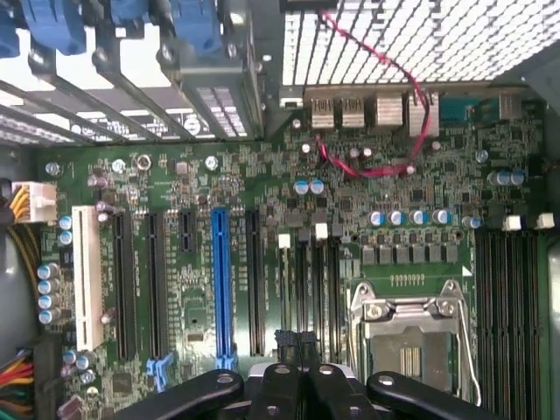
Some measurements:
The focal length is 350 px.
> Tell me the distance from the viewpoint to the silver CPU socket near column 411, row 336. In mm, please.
Approx. 215mm.
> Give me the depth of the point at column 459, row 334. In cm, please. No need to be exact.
Approx. 22cm.
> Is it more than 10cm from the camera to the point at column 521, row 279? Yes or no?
Yes.
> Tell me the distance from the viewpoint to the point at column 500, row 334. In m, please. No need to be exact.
Approx. 0.21m.
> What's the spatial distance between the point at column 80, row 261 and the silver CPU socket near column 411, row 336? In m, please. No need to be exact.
Approx. 0.21m.
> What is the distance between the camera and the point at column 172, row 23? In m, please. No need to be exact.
Approx. 0.10m.
